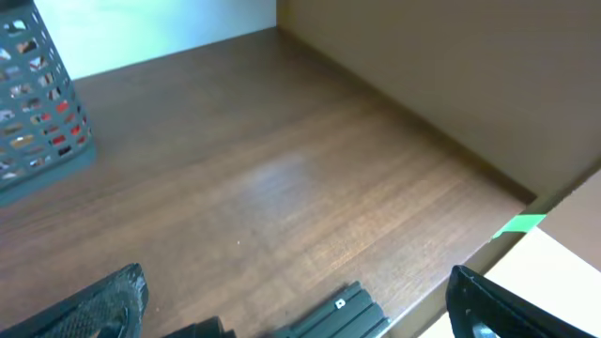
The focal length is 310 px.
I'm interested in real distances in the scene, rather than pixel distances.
The direct distance between the spot at <408, 103> and the spot at <281, 13> works out to 50.9 cm.
Of the spot at <277, 149> and the spot at <149, 83>, the camera is farther from the spot at <149, 83>.
The range from the camera to the spot at <446, 99> is 57.6 cm.
In camera coordinates, the spot at <281, 13> has a depth of 91.6 cm.
The spot at <408, 103> sits 65.4 cm from the camera.
The spot at <174, 176> lies at roughly 51.5 cm from the camera.
Going straight from the spot at <446, 99> to the spot at <504, 251> covers 29.6 cm.
